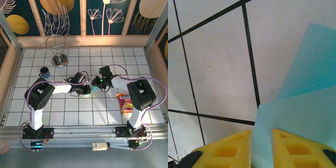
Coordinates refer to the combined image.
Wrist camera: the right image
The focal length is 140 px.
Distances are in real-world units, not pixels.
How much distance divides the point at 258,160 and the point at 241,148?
6.6 centimetres

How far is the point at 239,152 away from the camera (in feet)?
0.206

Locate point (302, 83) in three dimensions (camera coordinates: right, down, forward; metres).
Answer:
(0.033, -0.001, 0.089)

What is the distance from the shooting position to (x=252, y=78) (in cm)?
11.5

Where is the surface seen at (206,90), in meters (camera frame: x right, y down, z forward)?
(-0.051, 0.007, 0.158)

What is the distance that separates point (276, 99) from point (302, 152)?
0.139ft

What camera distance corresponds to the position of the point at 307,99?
0.086m

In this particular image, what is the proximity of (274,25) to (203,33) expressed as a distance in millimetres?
82

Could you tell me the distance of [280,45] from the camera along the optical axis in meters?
0.095

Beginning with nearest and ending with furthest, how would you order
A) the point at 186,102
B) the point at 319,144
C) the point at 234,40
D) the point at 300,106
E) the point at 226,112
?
the point at 319,144 → the point at 300,106 → the point at 234,40 → the point at 226,112 → the point at 186,102

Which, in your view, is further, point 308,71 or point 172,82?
point 172,82

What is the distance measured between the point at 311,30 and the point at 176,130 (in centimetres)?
24.7

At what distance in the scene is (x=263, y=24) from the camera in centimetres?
10.0

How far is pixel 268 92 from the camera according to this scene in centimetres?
10.8

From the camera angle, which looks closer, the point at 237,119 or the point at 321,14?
the point at 321,14

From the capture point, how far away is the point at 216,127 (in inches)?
6.30

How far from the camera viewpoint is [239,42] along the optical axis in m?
0.116
